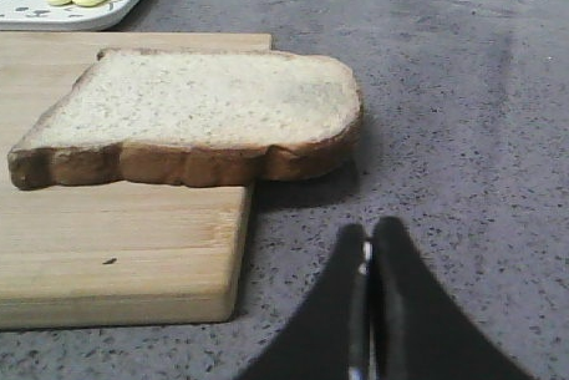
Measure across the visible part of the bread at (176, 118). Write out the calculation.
Real span: about 13.9 cm
Endpoints: (38, 120), (362, 116)
Apparent span = sqrt((362 - 38)^2 + (120 - 116)^2) = 324 px
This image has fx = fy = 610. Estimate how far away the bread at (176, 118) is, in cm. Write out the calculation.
Distance = focal length * real span / apparent span = 610 * 13.9 / 324 = 26.2 cm
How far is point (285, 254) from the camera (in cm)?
24.1
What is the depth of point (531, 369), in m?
0.20
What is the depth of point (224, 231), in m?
0.23
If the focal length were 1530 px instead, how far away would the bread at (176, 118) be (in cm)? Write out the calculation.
Distance = focal length * real span / apparent span = 1530 * 13.9 / 324 = 65.6 cm
